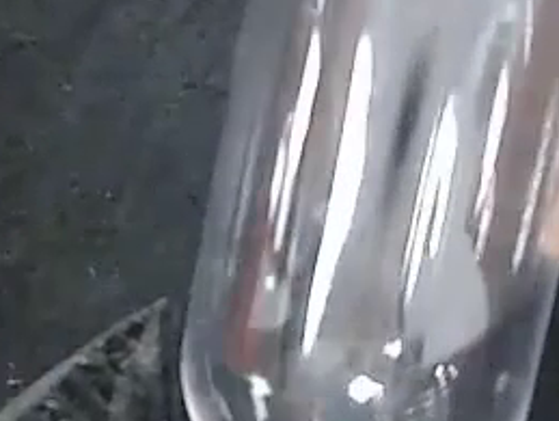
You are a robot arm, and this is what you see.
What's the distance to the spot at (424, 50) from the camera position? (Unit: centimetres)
10.6 centimetres
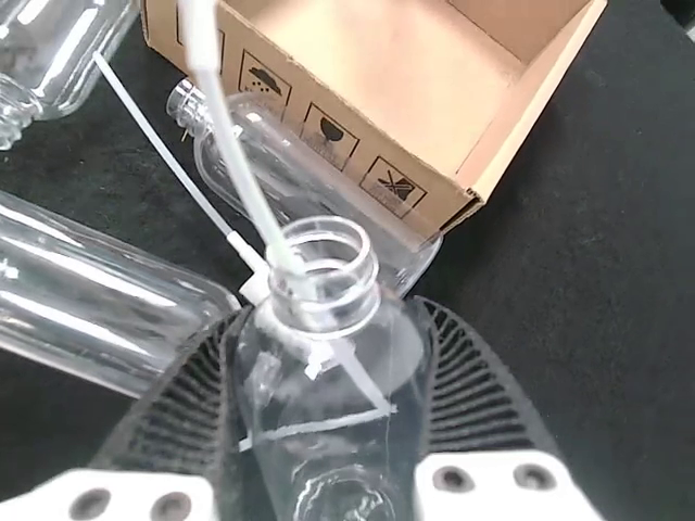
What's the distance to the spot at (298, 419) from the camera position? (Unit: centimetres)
11.4 centimetres
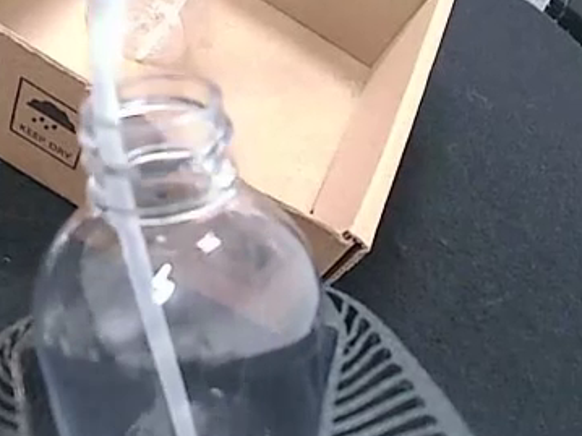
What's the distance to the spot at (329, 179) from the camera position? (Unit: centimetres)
25.4 centimetres
